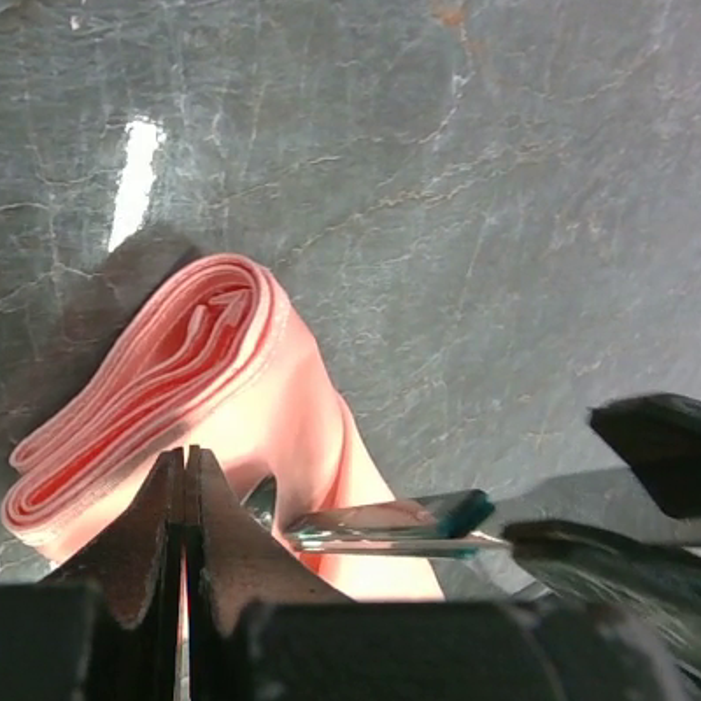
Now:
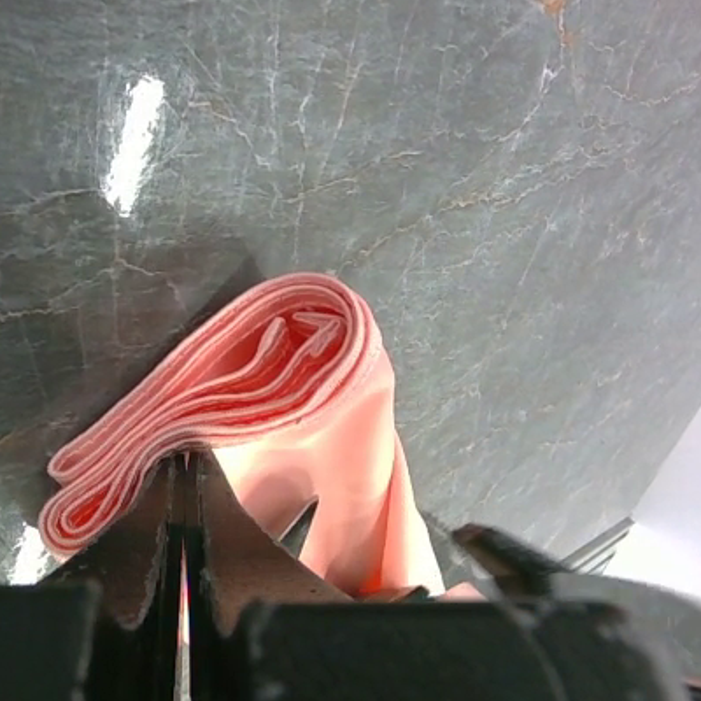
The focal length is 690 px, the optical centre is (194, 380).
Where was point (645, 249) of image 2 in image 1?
[601, 239]
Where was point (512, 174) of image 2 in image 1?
[439, 173]
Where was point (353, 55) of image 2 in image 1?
[256, 75]
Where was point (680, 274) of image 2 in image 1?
[647, 262]
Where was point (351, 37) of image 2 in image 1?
[252, 61]
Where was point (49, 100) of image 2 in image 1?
out of view
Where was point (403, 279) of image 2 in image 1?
[342, 274]
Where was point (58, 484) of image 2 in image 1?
[24, 469]
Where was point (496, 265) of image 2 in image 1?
[439, 258]
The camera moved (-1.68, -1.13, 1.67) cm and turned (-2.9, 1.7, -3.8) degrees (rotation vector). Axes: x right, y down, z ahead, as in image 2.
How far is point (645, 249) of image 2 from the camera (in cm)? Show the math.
In image 1: (601, 239)
Lens distortion: too large to triangulate
Depth by eye ≈ 31.1 cm
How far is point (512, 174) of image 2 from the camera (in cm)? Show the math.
In image 1: (439, 173)
Lens distortion: small
Without the rotation = (439, 173) rotated by (2.9, -1.7, 3.8) degrees = (434, 153)
Disparity in x = 434 - 512 = -78 px
Pixels from centre = 434 - 194 = 240 px
Depth = (focal length × move right - pixels from centre × move ahead) / disparity = (690 × (-1.68) - 240 × 1.67) / (-78) = (-1159.2 - 400.8) / (-78) = -1560 / (-78) = 20.0 cm
